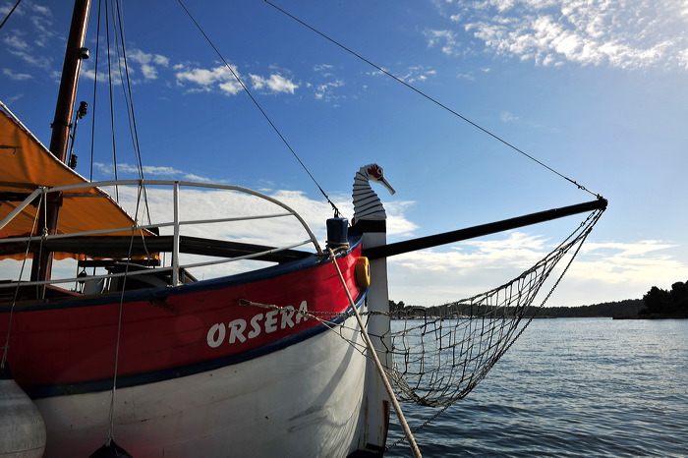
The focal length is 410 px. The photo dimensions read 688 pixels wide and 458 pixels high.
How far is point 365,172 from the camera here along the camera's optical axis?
7.50 metres

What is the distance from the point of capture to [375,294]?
6902 mm

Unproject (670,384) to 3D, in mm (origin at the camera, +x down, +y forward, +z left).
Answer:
(6443, 16953, -13516)

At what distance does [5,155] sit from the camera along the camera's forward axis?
6457 millimetres

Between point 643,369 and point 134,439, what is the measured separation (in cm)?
2636

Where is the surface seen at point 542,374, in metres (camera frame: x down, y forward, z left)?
(7.01, 19.69, -9.51)

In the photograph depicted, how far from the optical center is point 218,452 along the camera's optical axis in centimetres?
381

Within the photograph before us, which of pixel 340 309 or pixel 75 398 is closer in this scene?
pixel 75 398

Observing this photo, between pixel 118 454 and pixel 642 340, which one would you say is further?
pixel 642 340

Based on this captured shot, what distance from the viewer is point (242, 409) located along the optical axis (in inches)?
153

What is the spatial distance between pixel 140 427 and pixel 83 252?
280cm

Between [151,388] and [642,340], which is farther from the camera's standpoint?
[642,340]

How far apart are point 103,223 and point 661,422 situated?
50.7 ft

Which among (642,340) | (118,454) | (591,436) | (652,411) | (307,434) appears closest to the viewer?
(118,454)

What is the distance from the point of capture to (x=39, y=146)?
6297 mm

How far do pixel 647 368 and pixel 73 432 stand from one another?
2752 cm

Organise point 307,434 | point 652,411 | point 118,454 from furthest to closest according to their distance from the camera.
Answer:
1. point 652,411
2. point 307,434
3. point 118,454

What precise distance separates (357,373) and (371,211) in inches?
108

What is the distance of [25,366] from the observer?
3609 millimetres

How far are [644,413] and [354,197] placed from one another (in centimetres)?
1127

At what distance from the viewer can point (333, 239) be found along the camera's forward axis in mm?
5445

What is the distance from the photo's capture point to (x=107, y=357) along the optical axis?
3.58 m

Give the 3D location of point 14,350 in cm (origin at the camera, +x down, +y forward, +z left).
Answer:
(107, 362, 291)
